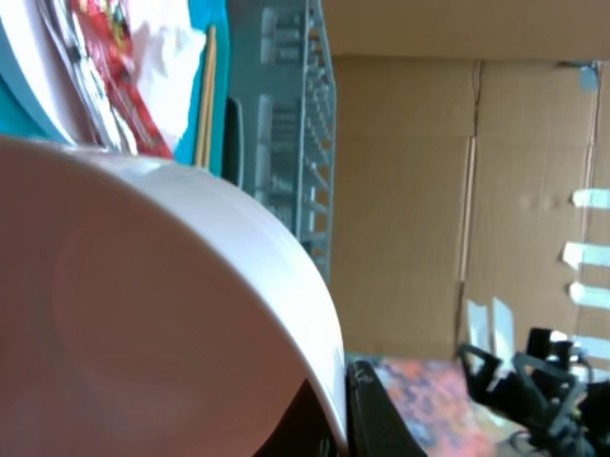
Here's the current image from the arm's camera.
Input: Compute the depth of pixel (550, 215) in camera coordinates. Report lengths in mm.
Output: Around 1025 mm
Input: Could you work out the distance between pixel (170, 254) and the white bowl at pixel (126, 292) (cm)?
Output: Around 2.1 cm
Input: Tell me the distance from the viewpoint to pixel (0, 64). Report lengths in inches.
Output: Around 7.2 in
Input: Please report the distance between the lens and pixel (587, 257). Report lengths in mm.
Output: Around 1027 mm
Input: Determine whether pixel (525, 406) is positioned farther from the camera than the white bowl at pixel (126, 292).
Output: Yes
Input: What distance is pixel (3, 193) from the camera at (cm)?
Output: Around 10.2 cm
